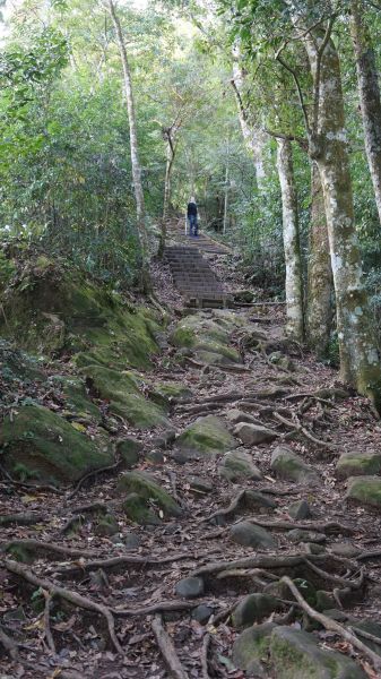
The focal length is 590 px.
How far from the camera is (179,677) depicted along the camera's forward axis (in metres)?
3.33

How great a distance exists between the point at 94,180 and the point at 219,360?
4.89 m

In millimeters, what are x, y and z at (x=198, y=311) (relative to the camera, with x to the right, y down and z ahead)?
(207, -726, 15484)

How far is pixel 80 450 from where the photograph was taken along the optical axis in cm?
608

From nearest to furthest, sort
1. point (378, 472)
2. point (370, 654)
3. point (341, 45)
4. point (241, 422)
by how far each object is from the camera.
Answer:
point (370, 654)
point (378, 472)
point (241, 422)
point (341, 45)

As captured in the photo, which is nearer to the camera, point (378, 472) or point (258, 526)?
point (258, 526)

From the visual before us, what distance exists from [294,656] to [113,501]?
2686 millimetres

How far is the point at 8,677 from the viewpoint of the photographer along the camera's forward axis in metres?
3.18

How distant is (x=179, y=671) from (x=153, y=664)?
0.91 ft

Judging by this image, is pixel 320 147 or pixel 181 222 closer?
pixel 320 147

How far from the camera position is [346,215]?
9375 millimetres

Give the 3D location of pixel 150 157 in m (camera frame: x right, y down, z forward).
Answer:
(-1.49, -6.83, 22.25)

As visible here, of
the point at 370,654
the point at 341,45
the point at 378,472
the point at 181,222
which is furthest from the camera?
the point at 181,222

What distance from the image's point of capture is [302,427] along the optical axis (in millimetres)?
8133

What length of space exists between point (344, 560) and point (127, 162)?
13912 mm

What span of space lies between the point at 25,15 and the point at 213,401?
2299 centimetres

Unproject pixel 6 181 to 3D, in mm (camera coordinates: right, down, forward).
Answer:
(-3523, -3015, 11297)

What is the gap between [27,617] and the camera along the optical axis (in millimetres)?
3832

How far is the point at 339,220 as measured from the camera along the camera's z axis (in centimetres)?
938

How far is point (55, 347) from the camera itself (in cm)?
871

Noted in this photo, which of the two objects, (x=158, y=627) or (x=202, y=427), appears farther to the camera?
(x=202, y=427)

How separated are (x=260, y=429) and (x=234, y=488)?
1.55m

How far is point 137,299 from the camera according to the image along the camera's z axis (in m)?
14.6
